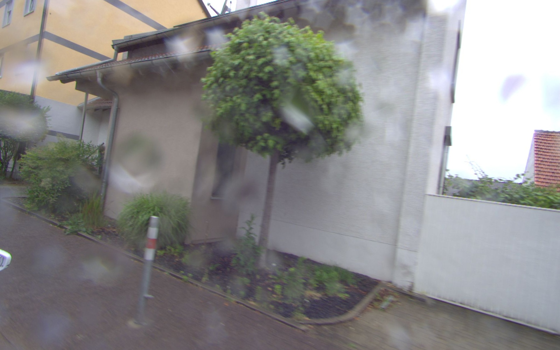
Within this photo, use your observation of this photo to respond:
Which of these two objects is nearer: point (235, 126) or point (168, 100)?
point (235, 126)

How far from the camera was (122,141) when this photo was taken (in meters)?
7.14

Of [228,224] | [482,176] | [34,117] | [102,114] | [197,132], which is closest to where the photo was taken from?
[197,132]

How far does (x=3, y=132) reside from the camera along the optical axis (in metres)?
10.1

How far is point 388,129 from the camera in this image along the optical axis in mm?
5309

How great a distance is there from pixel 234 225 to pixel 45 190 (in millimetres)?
4166

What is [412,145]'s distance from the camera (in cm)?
495

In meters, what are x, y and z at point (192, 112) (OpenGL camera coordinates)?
(-1.82, 1.38, -5.89)

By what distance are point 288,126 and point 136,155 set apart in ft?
14.4

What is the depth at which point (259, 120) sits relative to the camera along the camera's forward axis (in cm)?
386

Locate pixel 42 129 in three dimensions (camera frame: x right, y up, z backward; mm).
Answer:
(-9314, 2007, -11228)

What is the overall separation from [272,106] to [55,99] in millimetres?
13365

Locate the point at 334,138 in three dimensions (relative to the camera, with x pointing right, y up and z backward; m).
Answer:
(0.77, 0.63, -4.21)

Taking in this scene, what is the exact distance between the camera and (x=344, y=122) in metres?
4.33

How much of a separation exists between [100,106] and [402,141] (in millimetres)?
12666

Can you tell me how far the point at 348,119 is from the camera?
4404 mm

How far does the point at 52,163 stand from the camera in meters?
6.33

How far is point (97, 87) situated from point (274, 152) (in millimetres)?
6760

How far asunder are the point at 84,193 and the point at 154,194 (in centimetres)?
224

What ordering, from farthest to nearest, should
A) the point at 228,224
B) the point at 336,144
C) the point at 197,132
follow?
the point at 228,224, the point at 197,132, the point at 336,144

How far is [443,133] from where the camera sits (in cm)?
644

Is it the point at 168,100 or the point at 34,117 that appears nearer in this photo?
the point at 168,100
